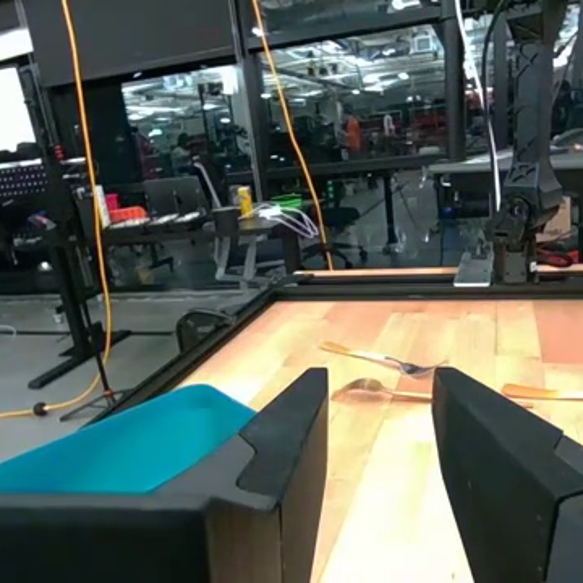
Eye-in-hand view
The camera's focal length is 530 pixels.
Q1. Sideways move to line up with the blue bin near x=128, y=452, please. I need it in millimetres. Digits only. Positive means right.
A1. -174

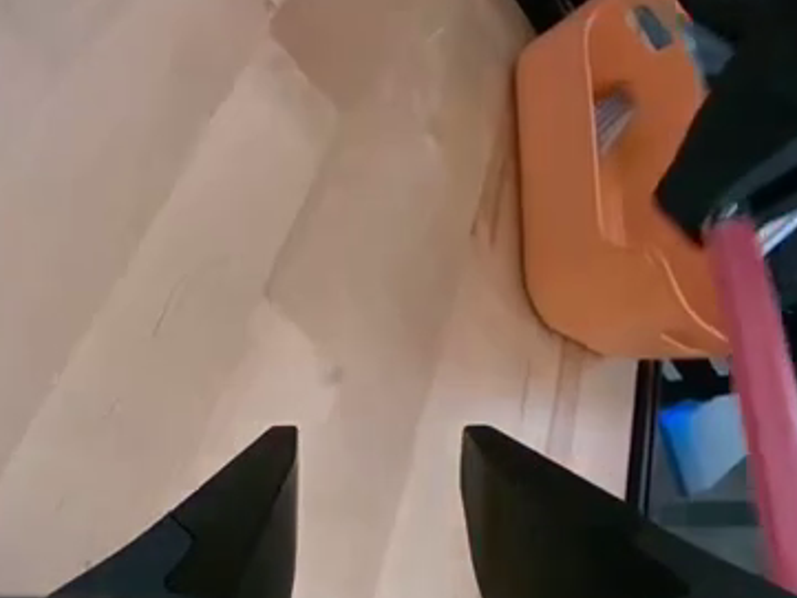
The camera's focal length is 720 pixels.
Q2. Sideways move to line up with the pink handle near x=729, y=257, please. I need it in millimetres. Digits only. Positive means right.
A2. +94

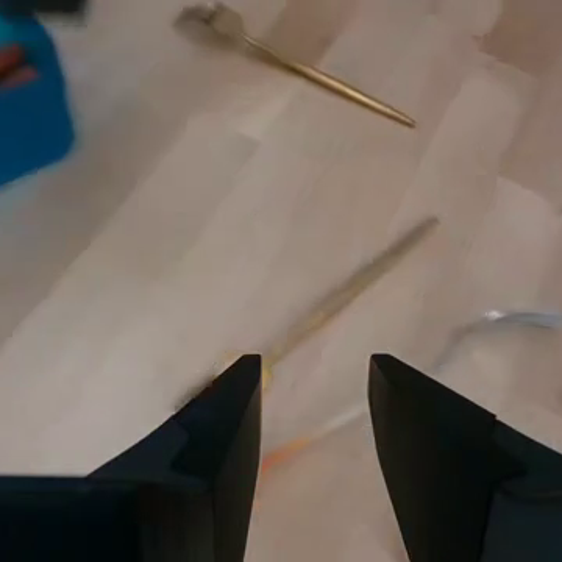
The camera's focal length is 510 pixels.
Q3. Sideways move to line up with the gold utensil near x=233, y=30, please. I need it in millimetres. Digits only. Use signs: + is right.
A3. -35

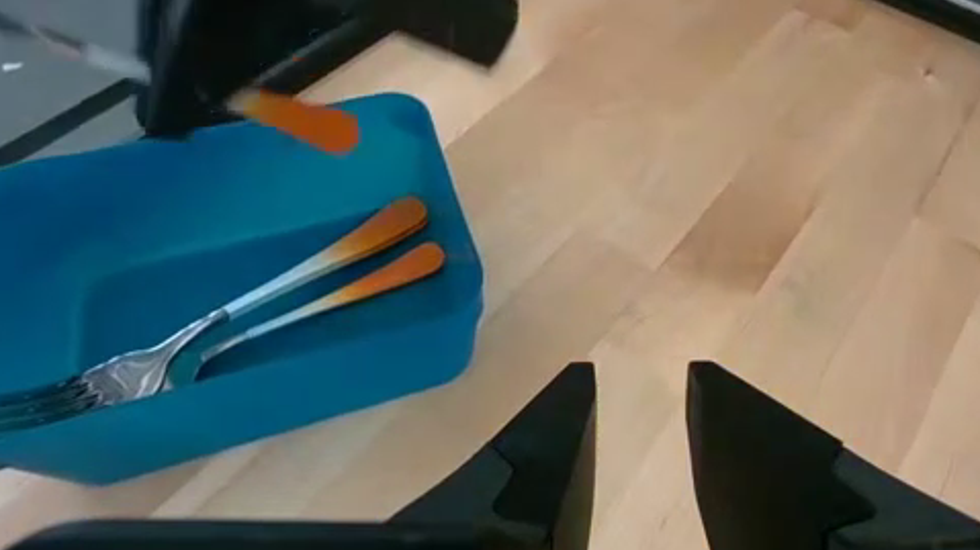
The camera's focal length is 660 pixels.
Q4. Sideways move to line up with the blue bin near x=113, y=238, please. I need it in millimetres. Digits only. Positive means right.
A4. -221

